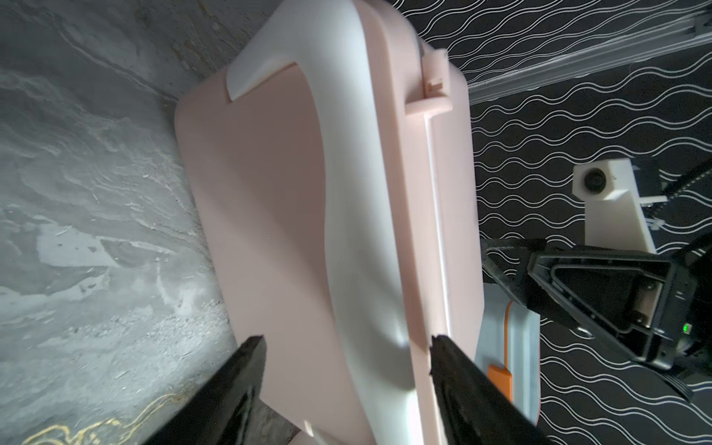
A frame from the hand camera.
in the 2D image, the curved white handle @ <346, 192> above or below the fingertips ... above
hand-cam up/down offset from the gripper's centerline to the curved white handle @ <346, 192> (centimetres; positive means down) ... -5.5
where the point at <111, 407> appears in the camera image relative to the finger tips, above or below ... below
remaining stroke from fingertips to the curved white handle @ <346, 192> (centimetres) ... 1.7
